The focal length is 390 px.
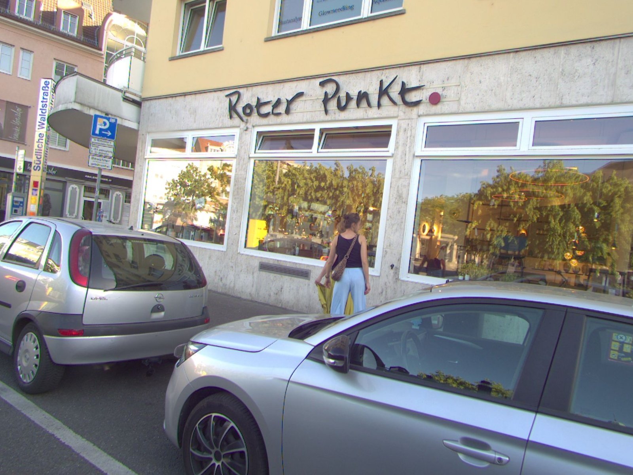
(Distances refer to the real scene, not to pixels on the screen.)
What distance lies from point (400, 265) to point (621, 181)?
21.8ft

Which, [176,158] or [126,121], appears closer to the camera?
[176,158]

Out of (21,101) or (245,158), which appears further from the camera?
(21,101)

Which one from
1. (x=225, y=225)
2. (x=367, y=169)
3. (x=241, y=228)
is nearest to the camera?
(x=241, y=228)

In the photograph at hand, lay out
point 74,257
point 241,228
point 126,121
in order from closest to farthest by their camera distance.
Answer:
point 74,257, point 241,228, point 126,121

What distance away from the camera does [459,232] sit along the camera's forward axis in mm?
11148

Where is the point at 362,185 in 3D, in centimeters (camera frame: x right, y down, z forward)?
(149, -163, 1264)

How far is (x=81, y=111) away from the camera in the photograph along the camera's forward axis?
9.40 m

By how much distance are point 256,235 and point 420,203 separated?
3.72 m

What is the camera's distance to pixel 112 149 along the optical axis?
7795 mm

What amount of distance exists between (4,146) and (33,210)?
995 cm

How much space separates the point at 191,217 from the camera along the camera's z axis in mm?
9706

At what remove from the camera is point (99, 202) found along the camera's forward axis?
2573 centimetres

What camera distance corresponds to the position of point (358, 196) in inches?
490

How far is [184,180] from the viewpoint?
11409mm

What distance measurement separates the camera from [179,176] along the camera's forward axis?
11.2 meters

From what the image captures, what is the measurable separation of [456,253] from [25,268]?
32.9 ft

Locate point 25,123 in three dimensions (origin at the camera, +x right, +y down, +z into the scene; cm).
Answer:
(-1664, -626, 2321)

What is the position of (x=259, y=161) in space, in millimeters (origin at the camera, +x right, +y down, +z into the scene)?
(-1185, -1533, 8284)

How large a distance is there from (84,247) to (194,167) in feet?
28.3

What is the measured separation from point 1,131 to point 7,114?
97 centimetres

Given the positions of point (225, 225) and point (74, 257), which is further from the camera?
point (225, 225)

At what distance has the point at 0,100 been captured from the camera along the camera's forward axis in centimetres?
2252
